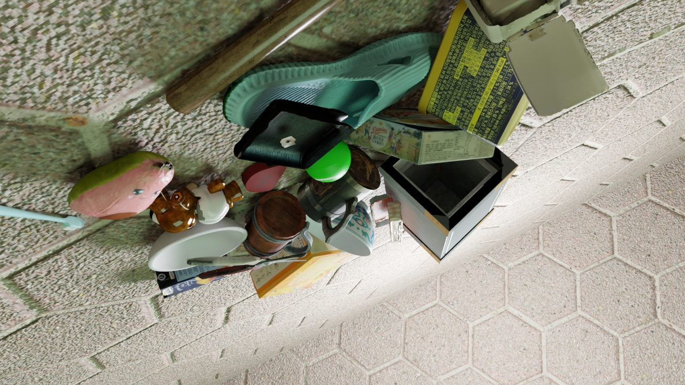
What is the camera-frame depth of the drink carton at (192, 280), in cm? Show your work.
Edges: (158, 285), (223, 277)
Physical span across the view ~ 11.7 cm
Span in the image = sqrt((223 - 158)**2 + (285 - 277)**2) = 65 px
Focal length ~ 490 px
Distance from the camera = focal length * physical span / span in the image = 490 * 11.7 / 65 = 88.2 cm
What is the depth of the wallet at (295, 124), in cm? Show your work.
Edges: (234, 153), (353, 128)
Physical span across the view ~ 13.0 cm
Span in the image = sqrt((353 - 234)**2 + (153 - 128)**2) = 122 px
Distance from the camera = focal length * physical span / span in the image = 490 * 13.0 / 122 = 52.2 cm
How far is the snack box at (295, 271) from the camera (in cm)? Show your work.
Edges: (257, 295), (337, 249)
Physical span across the view ~ 19.1 cm
Span in the image = sqrt((337 - 257)**2 + (295 - 249)**2) = 92 px
Distance from the camera = focal length * physical span / span in the image = 490 * 19.1 / 92 = 101.7 cm
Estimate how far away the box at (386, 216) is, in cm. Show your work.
Edges: (386, 193), (392, 241)
Physical span across the view ~ 8.4 cm
Span in the image = sqrt((392 - 386)**2 + (241 - 193)**2) = 48 px
Distance from the camera = focal length * physical span / span in the image = 490 * 8.4 / 48 = 85.8 cm
